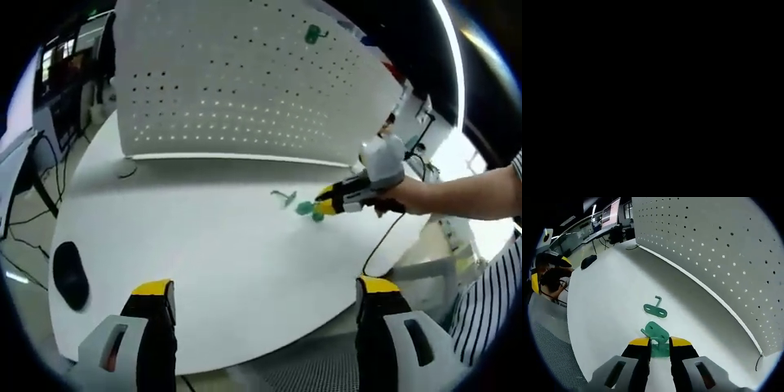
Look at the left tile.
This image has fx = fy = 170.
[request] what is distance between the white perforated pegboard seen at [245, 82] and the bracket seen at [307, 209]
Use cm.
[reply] 27.6 centimeters
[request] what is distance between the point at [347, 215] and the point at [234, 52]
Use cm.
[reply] 42.4 centimeters
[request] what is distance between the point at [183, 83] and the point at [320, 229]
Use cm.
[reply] 37.3 centimeters
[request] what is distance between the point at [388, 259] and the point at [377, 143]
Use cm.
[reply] 30.7 centimeters
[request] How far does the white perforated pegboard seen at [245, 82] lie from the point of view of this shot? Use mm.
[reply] 255 millimeters
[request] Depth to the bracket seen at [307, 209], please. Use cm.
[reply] 35.0 centimeters
